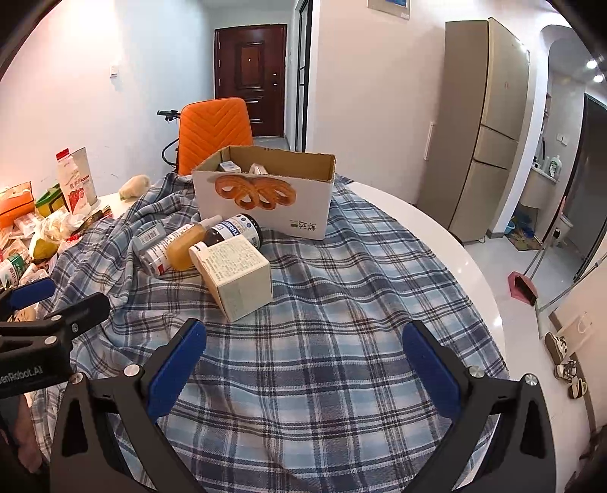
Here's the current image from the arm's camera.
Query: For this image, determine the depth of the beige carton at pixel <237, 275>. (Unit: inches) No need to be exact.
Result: about 8in
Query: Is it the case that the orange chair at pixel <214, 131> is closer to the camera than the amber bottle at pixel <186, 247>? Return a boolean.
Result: false
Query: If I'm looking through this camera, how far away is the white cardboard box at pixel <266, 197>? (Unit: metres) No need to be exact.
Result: about 0.31m
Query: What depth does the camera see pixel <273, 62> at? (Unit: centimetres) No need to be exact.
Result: about 288cm
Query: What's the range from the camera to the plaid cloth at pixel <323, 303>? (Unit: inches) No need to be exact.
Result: about 10in
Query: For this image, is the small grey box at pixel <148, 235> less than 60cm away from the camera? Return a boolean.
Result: true
